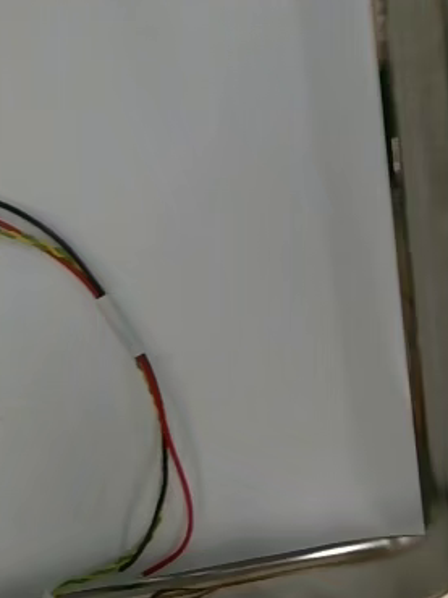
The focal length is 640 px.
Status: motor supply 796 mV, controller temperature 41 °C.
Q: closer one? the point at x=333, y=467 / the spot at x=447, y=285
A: The spot at x=447, y=285.
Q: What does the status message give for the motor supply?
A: 796 mV
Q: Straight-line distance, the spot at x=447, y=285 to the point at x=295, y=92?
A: Approximately 8.0 centimetres.
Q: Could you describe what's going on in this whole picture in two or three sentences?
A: A loose bundle of red, black and yellow-green wires curves across a plain pale surface, held together partway by a white sleeve. A shiny metal strip runs along the bottom, and there is a dull, blurry edge down the right side.
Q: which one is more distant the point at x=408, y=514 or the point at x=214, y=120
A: The point at x=408, y=514.
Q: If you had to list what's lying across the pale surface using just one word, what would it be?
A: Wires
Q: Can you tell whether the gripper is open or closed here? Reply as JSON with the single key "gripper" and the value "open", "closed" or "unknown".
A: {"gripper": "unknown"}
